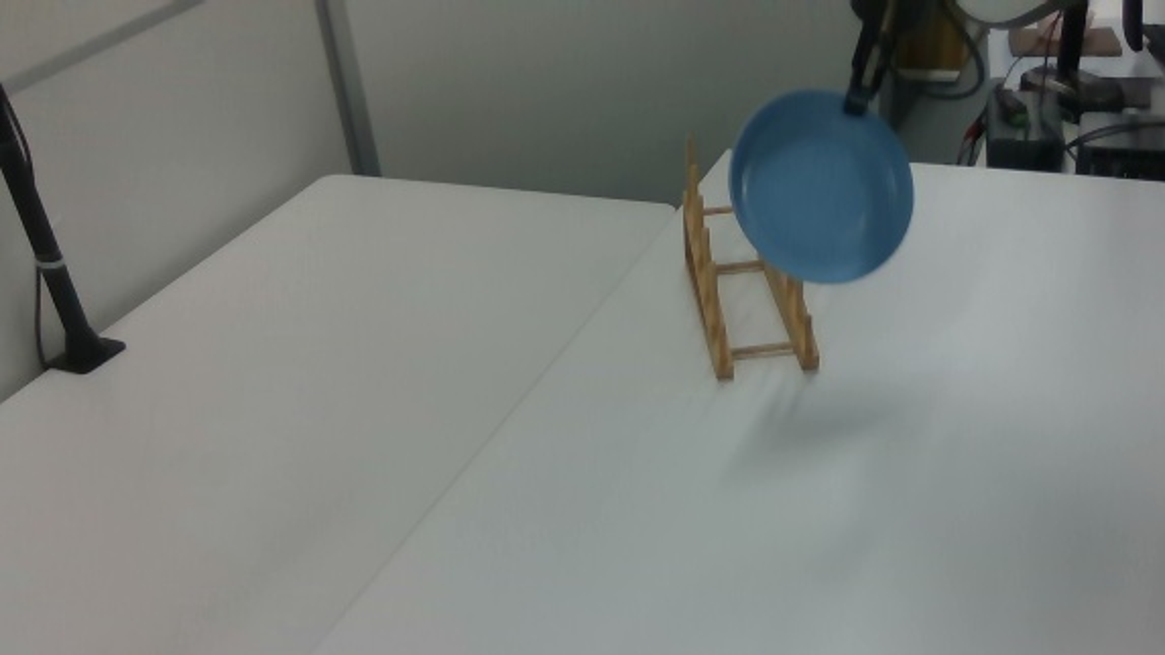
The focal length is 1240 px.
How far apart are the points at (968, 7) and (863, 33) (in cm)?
21.0
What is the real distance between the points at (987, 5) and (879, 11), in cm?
17.8
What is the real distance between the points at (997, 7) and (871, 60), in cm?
21.2
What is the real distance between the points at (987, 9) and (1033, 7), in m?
0.034
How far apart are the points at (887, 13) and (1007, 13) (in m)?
0.179
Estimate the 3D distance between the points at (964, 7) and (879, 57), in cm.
19.1
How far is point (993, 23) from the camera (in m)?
0.963
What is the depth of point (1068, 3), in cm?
93.7
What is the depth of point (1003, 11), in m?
0.944
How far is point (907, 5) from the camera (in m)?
1.092
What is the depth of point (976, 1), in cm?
94.5
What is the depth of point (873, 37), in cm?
112.9
